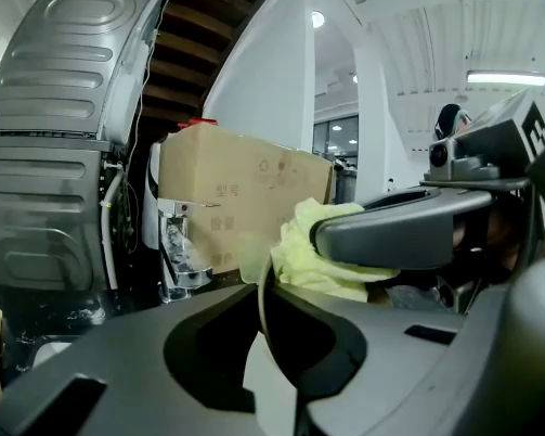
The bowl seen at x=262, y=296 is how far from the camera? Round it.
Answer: Around 10 cm
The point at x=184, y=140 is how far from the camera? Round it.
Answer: Around 31 cm
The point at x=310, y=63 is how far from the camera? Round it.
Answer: Around 70 cm
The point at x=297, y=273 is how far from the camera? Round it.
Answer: Around 10 cm
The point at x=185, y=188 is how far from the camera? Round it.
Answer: Around 31 cm
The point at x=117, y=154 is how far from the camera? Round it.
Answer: Around 42 cm
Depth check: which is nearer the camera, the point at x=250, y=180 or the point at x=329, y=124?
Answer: The point at x=250, y=180
